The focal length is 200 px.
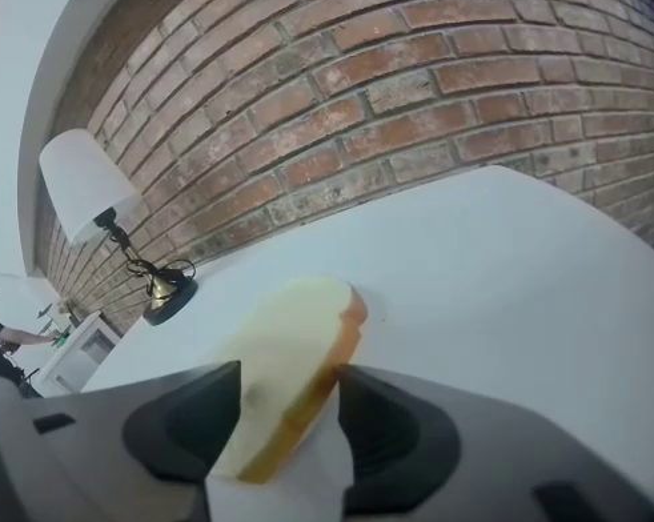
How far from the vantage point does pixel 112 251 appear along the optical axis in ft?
1.547

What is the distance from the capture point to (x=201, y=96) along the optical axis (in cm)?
26.4

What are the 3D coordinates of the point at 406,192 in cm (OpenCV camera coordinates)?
(14.1, -11.9, 34.0)

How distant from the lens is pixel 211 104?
0.274 metres

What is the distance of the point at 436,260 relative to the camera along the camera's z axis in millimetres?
191

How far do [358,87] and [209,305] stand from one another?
414mm

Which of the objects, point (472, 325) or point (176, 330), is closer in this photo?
point (472, 325)

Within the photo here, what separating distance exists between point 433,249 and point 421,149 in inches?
8.17

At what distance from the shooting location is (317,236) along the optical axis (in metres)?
0.334

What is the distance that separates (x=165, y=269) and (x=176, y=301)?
0.079m

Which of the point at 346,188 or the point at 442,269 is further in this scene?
the point at 346,188

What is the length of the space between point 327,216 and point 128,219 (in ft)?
1.838

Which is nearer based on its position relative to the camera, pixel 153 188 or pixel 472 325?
pixel 472 325

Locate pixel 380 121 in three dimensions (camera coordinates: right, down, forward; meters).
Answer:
(0.091, -0.222, 0.291)

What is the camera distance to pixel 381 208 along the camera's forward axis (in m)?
0.328

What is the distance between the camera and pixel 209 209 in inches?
15.33

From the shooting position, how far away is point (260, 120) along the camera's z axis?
0.967 ft

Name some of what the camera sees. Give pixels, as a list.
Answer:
- slice (292, 357)
